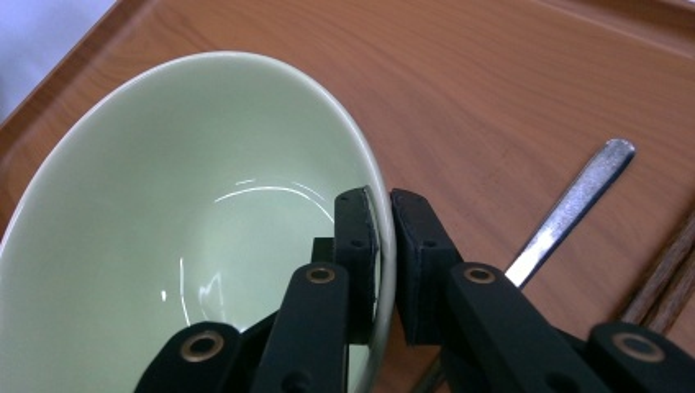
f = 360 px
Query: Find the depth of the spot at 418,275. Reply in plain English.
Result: The depth at the spot at 418,275 is 7.5 centimetres.
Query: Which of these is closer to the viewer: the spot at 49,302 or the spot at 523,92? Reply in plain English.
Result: For the spot at 49,302 versus the spot at 523,92, closer to the camera is the spot at 49,302.
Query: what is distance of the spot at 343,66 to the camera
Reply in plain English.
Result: Seen from the camera, the spot at 343,66 lies at a depth of 17.3 centimetres.
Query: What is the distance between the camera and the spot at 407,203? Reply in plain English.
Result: The spot at 407,203 sits 9.5 centimetres from the camera.
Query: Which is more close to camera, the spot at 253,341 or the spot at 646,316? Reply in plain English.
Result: In this photo, of the spot at 253,341 and the spot at 646,316, the one closer to the camera is the spot at 253,341.
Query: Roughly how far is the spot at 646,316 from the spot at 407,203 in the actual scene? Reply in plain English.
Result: The Euclidean distance from the spot at 646,316 to the spot at 407,203 measures 8.6 centimetres.
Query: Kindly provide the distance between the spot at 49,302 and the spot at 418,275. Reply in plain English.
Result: The spot at 49,302 and the spot at 418,275 sit about 12.3 centimetres from each other.
